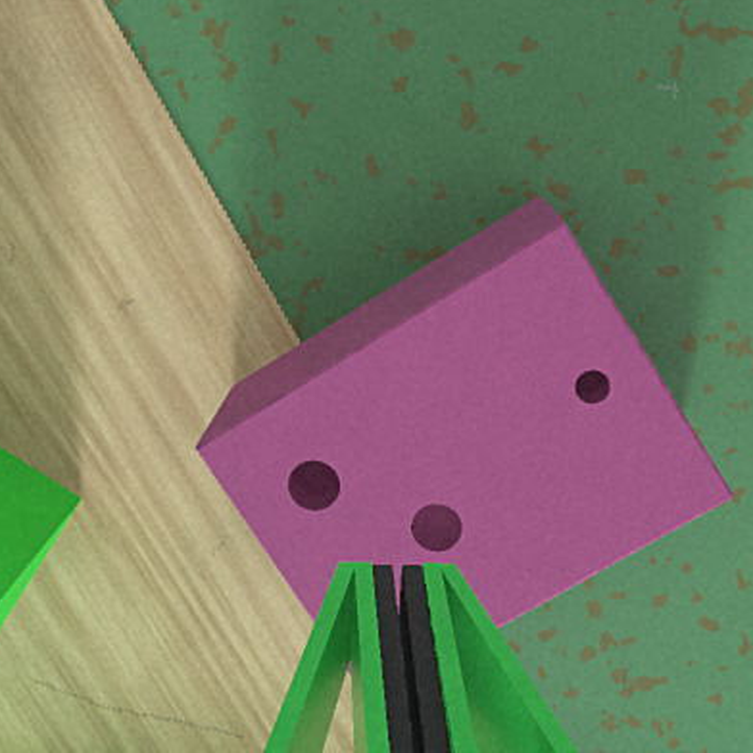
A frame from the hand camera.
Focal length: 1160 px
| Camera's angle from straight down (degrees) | 15° |
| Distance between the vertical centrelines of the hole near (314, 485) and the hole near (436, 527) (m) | 0.019 m |
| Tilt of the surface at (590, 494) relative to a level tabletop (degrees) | 0° |
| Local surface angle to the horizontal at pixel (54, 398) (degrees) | 0° |
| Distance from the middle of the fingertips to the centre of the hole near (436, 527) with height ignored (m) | 0.015 m |
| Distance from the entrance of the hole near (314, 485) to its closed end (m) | 0.007 m |
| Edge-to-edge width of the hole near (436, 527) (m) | 0.008 m |
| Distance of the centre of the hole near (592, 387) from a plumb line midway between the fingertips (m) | 0.028 m |
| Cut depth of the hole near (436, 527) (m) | 0.004 m |
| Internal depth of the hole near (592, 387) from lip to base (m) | 0.006 m |
